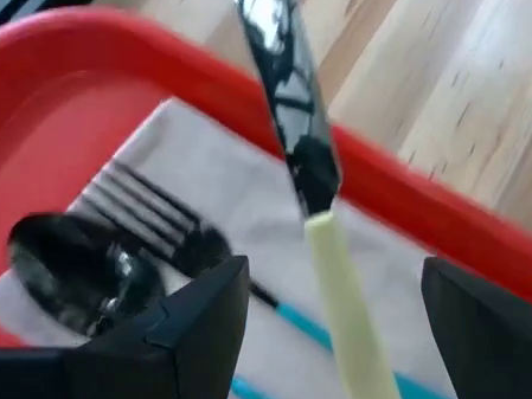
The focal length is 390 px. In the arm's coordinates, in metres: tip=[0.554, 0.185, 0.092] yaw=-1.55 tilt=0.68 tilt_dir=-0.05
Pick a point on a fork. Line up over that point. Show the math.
Fork: at (187, 242)
Where the gripper would land: (323, 299)
Gap right in the image: about -0.059 m
Gap up in the image: about 0.025 m
Image right, in the arm's axes = (cos(yaw), sin(yaw)) = (cos(-1.55), sin(-1.55)) = (0.021, -1.000)
Image up, in the arm's axes = (-sin(yaw), cos(yaw)) = (1.000, 0.021)
Move = gap right * image right + gap up * image up = -0.059 * (0.021, -1.000) + 0.025 * (1.000, 0.021) = (0.024, 0.060) m
Target = tip + move = (0.554, 0.185) + (0.024, 0.060) = (0.578, 0.245) m
Length of the move = sqrt(0.024^2 + 0.060^2) = 0.065 m
Lined up before the move (within 0.02 m)? 0.065 >= 0.02, so no
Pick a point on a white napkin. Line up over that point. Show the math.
White napkin: at (192, 158)
Where the gripper would land: (323, 299)
Gap right in the image: about -0.061 m
Gap up in the image: about 0.065 m
Image right, in the arm's axes = (cos(yaw), sin(yaw)) = (cos(-1.55), sin(-1.55)) = (0.021, -1.000)
Image up, in the arm's axes = (-sin(yaw), cos(yaw)) = (1.000, 0.021)
Move = gap right * image right + gap up * image up = -0.061 * (0.021, -1.000) + 0.065 * (1.000, 0.021) = (0.064, 0.062) m
Target = tip + move = (0.554, 0.185) + (0.064, 0.062) = (0.618, 0.247) m
Length of the move = sqrt(0.064^2 + 0.062^2) = 0.089 m
Lined up before the move (within 0.02 m)? 0.089 >= 0.02, so no
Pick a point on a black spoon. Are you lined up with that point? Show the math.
Black spoon: at (87, 272)
Where the gripper would land: (323, 299)
Gap right in the image: about -0.094 m
Gap up in the image: about 0.008 m
Image right, in the arm's axes = (cos(yaw), sin(yaw)) = (cos(-1.55), sin(-1.55)) = (0.021, -1.000)
Image up, in the arm's axes = (-sin(yaw), cos(yaw)) = (1.000, 0.021)
Move = gap right * image right + gap up * image up = -0.094 * (0.021, -1.000) + 0.008 * (1.000, 0.021) = (0.006, 0.094) m
Target = tip + move = (0.554, 0.185) + (0.006, 0.094) = (0.560, 0.279) m
Length of the move = sqrt(0.006^2 + 0.094^2) = 0.094 m
Lined up (within 0.02 m)? 0.094 >= 0.02, so no
